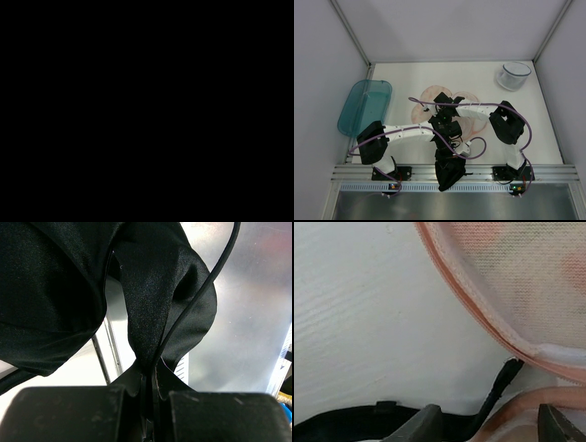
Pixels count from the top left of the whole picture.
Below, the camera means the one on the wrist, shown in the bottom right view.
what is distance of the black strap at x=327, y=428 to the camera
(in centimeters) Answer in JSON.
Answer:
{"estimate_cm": 19.7}
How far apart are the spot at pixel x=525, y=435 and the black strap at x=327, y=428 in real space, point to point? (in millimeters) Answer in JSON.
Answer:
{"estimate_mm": 100}
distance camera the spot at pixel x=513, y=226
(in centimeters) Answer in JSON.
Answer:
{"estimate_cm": 13.7}
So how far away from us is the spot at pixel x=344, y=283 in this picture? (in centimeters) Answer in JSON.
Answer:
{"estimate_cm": 17.2}
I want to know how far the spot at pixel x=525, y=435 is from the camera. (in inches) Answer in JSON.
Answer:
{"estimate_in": 5.8}
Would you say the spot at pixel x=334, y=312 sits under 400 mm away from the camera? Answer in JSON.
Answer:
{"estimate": true}
